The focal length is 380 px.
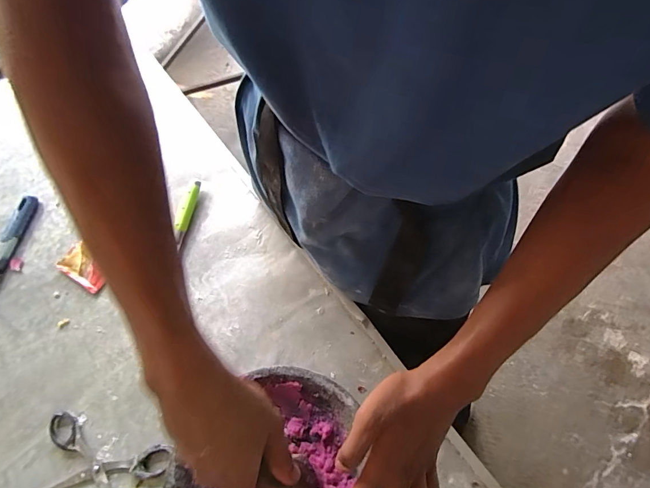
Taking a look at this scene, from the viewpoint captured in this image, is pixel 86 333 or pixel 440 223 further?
pixel 86 333

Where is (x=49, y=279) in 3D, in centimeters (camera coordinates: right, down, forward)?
(-37.9, 5.0, 52.9)

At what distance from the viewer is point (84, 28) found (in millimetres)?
216

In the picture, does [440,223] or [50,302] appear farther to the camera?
[50,302]

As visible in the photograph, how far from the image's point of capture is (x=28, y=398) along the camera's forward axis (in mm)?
452

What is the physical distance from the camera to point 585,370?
1055 mm

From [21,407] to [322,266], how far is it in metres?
0.395

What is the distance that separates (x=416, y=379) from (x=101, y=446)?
36.0 cm

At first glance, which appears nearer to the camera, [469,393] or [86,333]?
[469,393]

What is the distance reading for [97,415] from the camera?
0.436 metres

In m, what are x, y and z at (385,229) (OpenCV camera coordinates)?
(0.056, -0.013, 0.350)

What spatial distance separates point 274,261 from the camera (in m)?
0.511

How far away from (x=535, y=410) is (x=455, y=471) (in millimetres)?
815

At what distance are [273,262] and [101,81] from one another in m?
0.313

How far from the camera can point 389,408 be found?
0.309 meters

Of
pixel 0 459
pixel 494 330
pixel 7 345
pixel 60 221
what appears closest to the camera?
pixel 494 330

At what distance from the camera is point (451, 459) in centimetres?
37.7

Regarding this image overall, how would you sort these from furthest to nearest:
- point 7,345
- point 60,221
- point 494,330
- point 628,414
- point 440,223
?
point 628,414
point 60,221
point 7,345
point 440,223
point 494,330

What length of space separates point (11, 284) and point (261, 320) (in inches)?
14.01

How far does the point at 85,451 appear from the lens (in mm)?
415

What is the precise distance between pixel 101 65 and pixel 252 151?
0.642 feet

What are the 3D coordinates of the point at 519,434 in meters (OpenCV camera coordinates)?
(0.529, 0.519, 0.991)

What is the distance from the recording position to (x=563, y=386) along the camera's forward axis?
1.026 meters
